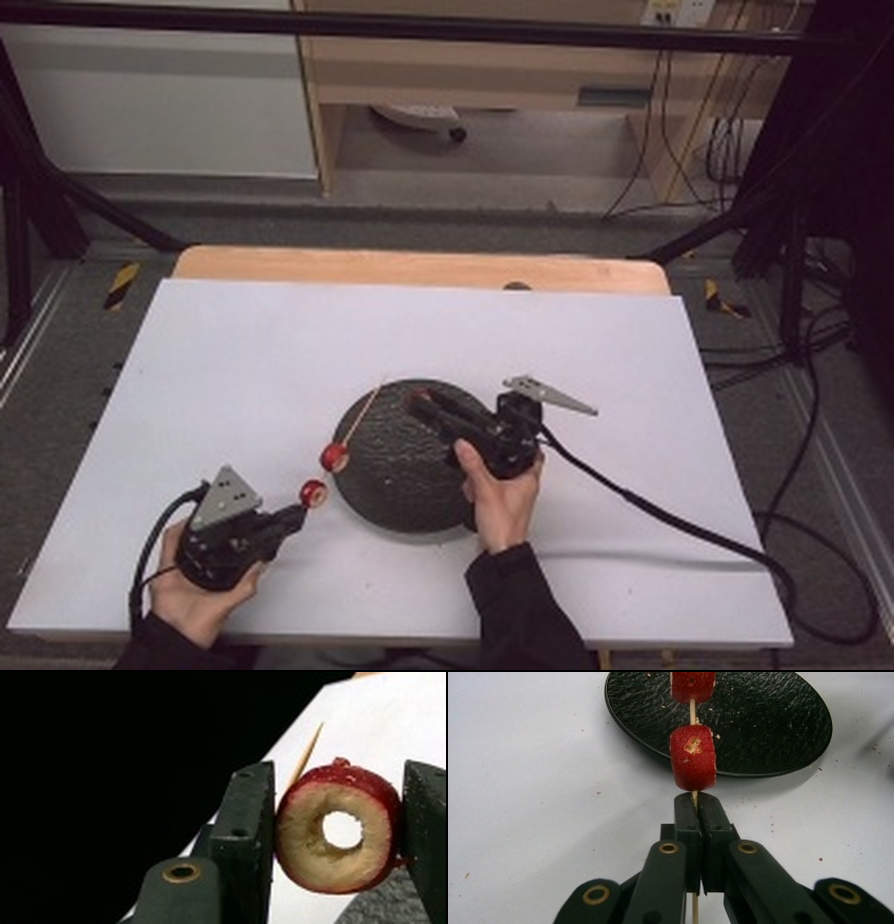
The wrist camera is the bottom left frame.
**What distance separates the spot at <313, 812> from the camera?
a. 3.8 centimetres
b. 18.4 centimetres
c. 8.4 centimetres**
c

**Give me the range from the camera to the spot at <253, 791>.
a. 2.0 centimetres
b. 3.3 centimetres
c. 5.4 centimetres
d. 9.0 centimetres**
d

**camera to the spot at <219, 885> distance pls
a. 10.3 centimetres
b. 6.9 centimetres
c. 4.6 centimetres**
b

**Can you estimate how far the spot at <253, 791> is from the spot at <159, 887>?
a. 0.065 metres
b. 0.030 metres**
b

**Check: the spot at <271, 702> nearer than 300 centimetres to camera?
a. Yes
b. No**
a

